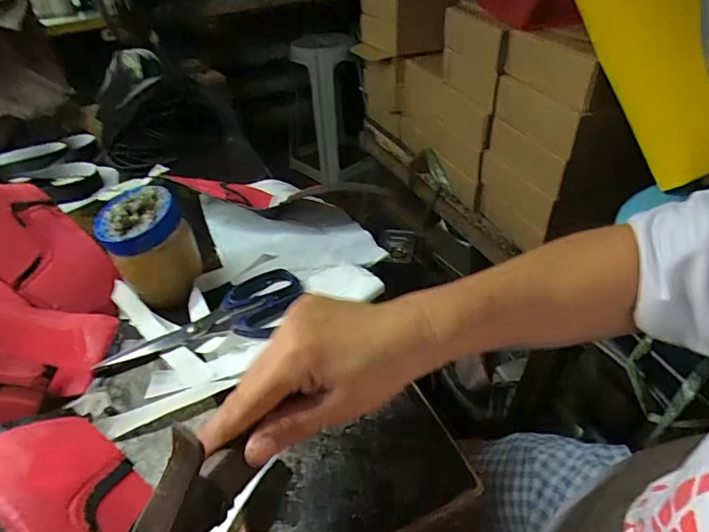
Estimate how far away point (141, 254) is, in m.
0.42
